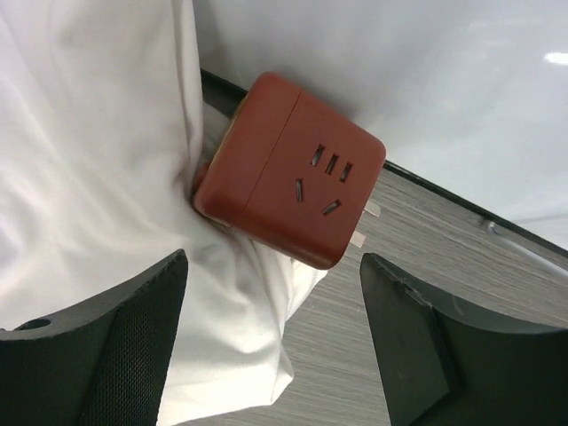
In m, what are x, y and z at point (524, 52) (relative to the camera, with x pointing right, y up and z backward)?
(0.106, 0.072, -0.153)

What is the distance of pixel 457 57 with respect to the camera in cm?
15.5

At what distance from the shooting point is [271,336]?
6.59 inches

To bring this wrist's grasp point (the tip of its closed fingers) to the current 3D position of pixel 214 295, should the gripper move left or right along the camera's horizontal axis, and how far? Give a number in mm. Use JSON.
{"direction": "left", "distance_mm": 28}

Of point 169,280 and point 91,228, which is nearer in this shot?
point 169,280

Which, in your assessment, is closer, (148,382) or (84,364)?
(84,364)

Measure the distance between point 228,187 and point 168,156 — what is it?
1.22 inches

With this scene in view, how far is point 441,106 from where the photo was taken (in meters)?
0.167

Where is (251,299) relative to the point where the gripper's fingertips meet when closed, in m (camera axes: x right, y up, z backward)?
(-0.012, -0.021, -0.012)

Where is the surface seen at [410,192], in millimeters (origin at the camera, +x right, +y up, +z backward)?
(71, 13, -197)

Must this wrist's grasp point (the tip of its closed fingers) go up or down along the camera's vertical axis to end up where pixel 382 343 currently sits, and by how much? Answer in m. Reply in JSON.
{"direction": "down", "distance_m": 0.026}

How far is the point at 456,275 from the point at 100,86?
0.218 meters

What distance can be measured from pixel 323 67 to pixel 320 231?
0.077 m

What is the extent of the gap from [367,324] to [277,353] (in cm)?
7.9

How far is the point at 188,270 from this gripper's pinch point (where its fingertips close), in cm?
3.8

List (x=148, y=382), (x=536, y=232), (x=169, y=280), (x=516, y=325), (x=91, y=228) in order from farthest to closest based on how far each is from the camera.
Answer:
(x=536, y=232)
(x=91, y=228)
(x=169, y=280)
(x=148, y=382)
(x=516, y=325)

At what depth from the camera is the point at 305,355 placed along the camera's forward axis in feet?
0.751

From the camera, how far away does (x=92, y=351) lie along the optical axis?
0.072 metres

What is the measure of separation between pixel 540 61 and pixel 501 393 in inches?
6.18

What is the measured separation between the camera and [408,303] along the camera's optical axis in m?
0.095

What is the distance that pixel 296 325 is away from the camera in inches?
8.64

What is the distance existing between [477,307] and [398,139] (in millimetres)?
111

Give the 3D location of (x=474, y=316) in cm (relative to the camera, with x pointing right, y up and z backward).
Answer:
(4.2, -2.2, -7.6)

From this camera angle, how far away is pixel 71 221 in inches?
5.62

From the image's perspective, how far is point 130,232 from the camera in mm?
145

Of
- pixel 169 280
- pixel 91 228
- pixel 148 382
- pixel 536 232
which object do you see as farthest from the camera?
pixel 536 232
